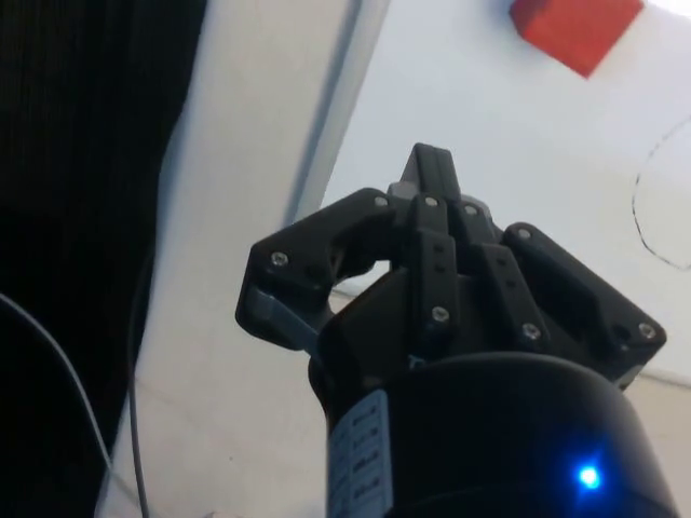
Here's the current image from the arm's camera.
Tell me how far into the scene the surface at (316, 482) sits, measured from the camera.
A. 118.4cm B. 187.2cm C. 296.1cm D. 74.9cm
D.
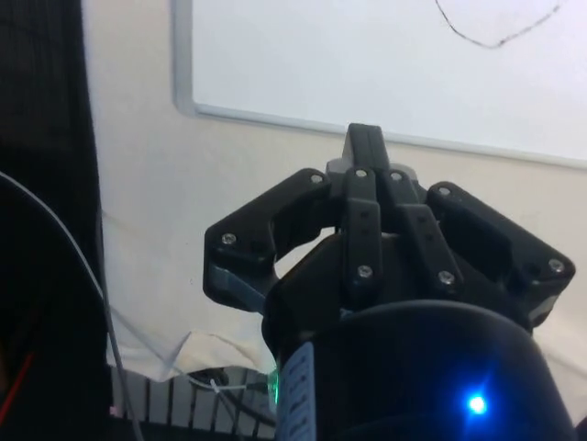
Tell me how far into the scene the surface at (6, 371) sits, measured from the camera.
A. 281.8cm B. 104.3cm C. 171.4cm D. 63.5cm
B.
